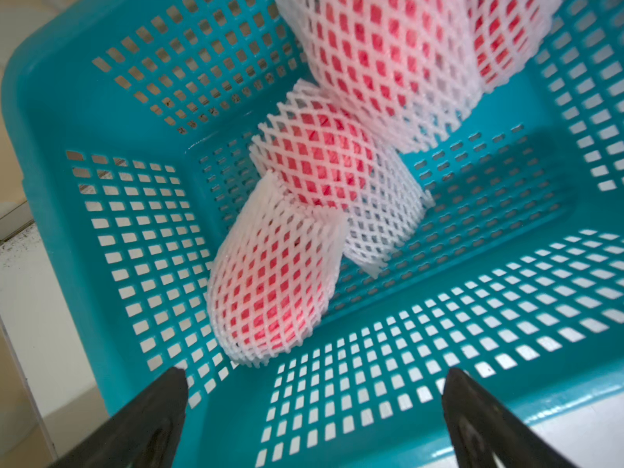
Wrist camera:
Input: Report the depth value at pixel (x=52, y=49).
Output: 14.0 cm.
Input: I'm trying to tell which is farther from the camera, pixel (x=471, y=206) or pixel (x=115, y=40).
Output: Pixel (x=471, y=206).
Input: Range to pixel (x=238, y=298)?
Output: 15.9 cm.
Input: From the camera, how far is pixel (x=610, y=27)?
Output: 14.7 cm.
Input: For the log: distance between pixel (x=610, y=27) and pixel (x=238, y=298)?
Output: 26.1 cm.
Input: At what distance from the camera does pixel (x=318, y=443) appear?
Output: 13.8 cm.
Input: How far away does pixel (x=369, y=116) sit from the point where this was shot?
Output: 14.5 cm.
